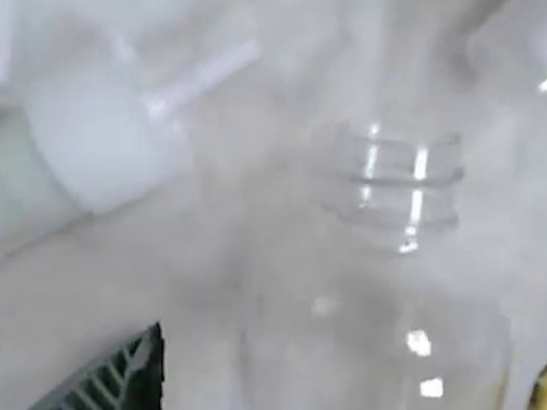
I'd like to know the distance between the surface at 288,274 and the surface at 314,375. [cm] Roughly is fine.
Roughly 2 centimeters.

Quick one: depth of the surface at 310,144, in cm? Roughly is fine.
The camera is 12 centimeters from the surface at 310,144.

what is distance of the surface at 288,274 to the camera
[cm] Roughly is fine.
It's 13 centimeters away.

